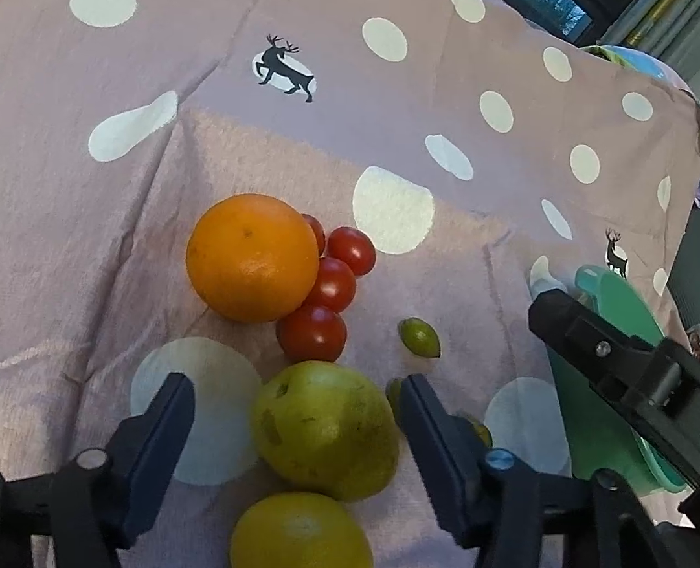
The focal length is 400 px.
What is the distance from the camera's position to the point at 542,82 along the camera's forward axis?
0.543 m

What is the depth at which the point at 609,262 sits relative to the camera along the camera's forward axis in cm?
56.4

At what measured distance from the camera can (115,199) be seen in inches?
6.38

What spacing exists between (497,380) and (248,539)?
0.187 meters

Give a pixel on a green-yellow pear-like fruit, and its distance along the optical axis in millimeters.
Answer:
(324, 430), 139 millimeters

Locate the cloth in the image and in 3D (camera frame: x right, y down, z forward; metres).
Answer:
(43, 117), at (-0.198, -0.112, 0.186)

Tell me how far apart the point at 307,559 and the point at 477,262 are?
0.246 metres

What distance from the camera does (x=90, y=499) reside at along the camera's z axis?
0.182 ft

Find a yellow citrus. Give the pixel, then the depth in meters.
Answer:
(300, 559), 0.103 meters

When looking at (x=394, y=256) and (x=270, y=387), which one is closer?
(x=270, y=387)

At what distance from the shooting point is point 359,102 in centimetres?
37.6

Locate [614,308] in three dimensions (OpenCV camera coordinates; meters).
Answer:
(0.261, 0.024, 0.328)

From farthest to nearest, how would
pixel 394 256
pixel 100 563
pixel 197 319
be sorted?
pixel 394 256
pixel 197 319
pixel 100 563

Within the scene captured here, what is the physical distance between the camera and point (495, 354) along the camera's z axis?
254 mm

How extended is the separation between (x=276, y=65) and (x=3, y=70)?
9.78 inches

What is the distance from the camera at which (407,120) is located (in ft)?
1.345

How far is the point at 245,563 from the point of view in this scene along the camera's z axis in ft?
0.346

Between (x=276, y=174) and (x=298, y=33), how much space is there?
0.246m

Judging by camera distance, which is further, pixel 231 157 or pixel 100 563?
pixel 231 157

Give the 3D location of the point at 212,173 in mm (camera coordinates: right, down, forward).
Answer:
(-82, -67, 222)
